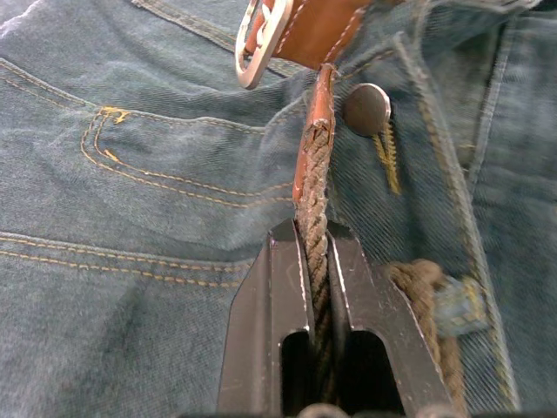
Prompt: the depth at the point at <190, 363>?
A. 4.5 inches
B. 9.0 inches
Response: A.

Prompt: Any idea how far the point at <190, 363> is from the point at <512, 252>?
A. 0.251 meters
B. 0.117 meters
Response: B.

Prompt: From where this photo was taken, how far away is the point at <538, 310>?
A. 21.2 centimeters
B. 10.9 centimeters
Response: B.

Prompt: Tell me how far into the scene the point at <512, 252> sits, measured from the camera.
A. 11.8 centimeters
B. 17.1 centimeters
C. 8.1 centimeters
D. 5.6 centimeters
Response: A.

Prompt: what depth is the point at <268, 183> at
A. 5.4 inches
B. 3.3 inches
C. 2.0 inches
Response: A.

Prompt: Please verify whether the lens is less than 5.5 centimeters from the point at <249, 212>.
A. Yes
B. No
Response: B.

